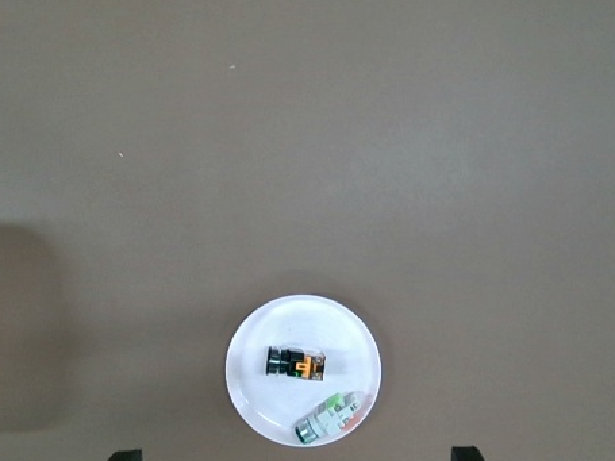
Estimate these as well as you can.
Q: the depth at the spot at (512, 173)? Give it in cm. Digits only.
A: 61.1
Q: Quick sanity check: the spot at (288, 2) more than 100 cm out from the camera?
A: No
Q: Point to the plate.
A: (261, 395)
